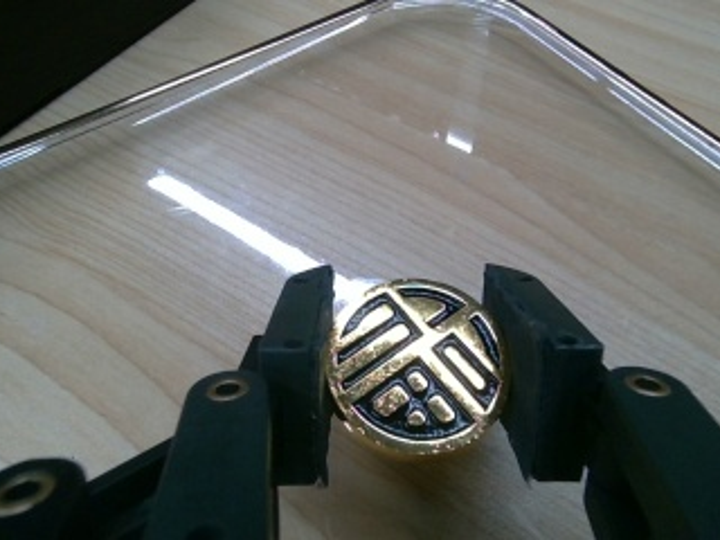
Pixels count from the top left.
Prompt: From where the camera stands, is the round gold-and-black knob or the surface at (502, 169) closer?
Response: The round gold-and-black knob.

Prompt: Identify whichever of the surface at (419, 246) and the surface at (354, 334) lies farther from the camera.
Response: The surface at (419, 246).

